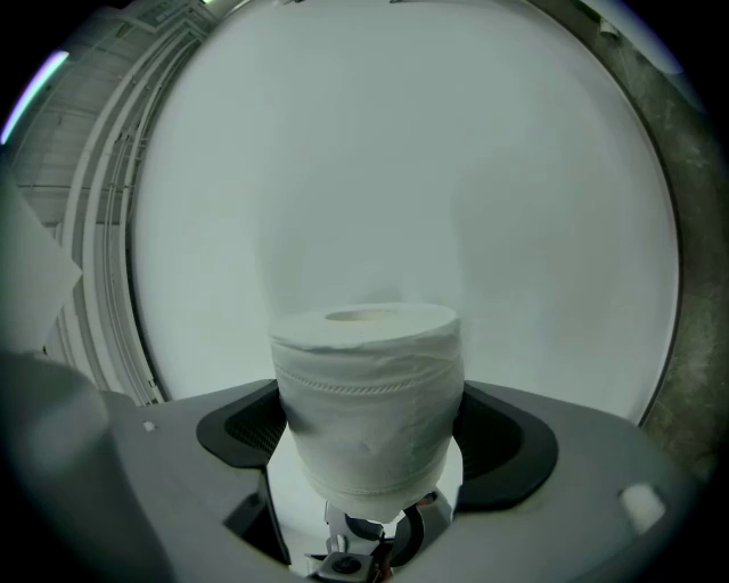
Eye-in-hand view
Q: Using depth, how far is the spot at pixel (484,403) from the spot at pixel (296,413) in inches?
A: Taking depth into account, the spot at pixel (484,403) and the spot at pixel (296,413) are 3.7 inches apart.
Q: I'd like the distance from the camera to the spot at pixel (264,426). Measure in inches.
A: Along the camera's viewing axis, the spot at pixel (264,426) is 2.7 inches out.
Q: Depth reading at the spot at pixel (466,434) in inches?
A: By my estimate, the spot at pixel (466,434) is 2.8 inches from the camera.
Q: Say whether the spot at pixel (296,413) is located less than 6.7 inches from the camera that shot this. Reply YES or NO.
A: YES.
